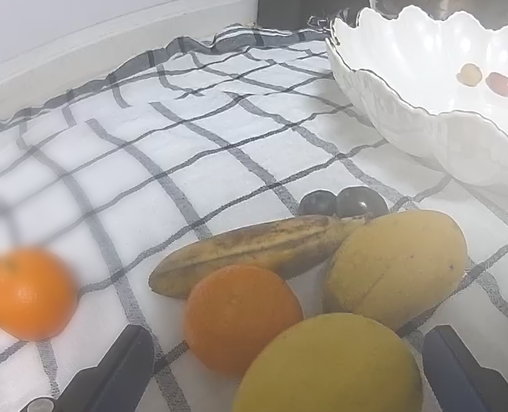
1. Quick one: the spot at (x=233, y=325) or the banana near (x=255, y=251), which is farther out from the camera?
banana near (x=255, y=251)
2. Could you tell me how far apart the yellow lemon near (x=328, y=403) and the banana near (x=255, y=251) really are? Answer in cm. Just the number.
8.5
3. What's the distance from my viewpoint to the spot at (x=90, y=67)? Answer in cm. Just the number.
43.5
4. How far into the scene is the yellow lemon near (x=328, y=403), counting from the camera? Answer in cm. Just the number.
9.2
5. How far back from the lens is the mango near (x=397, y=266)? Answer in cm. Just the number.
14.7
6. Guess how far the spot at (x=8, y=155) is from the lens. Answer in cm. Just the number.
31.0
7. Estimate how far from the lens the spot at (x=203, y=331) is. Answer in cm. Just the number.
13.6
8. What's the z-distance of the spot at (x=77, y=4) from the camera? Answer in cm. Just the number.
40.0
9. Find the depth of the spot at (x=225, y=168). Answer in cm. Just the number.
26.1
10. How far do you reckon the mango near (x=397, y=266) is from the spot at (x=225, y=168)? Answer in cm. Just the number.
14.6
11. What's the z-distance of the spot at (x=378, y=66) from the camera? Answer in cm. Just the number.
32.2
